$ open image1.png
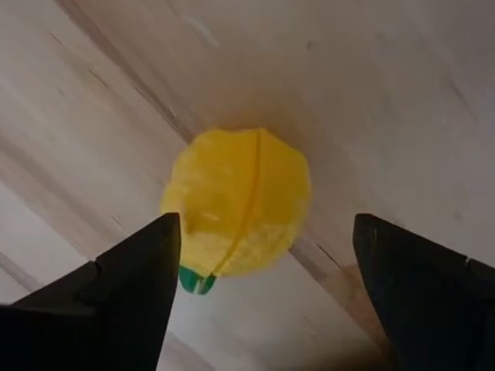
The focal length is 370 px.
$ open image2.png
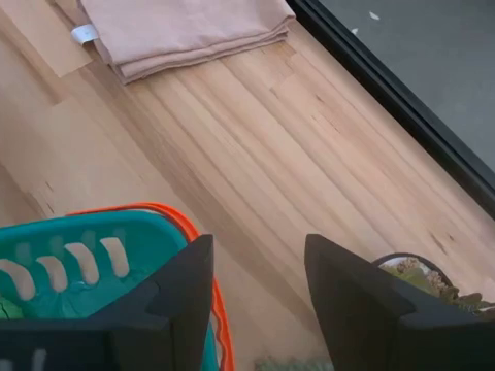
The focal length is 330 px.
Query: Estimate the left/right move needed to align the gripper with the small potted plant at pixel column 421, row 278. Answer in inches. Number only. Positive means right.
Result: +5.7
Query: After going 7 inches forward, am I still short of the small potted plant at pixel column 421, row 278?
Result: no
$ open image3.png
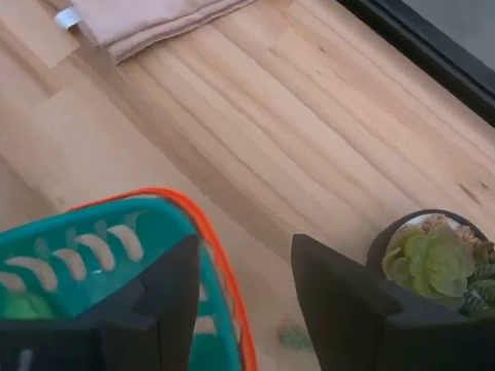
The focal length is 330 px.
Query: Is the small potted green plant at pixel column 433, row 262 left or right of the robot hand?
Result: right
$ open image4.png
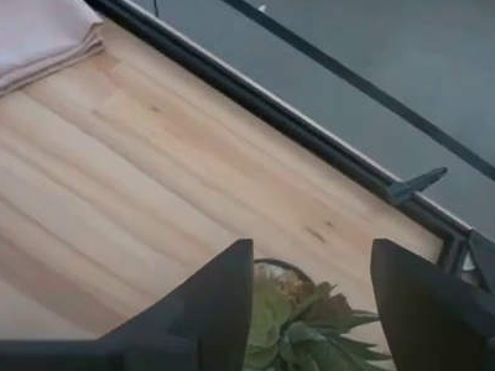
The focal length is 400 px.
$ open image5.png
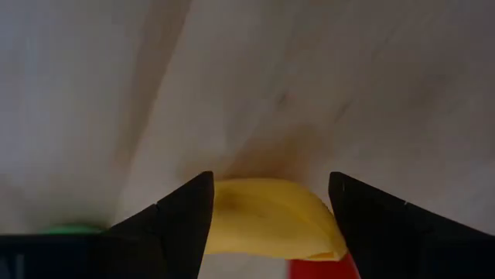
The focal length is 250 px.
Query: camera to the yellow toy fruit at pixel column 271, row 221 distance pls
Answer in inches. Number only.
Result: 4.2
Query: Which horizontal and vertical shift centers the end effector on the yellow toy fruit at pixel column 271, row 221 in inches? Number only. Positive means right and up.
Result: +0.0, -0.5
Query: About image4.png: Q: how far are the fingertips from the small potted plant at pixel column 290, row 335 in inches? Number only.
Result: 7.6
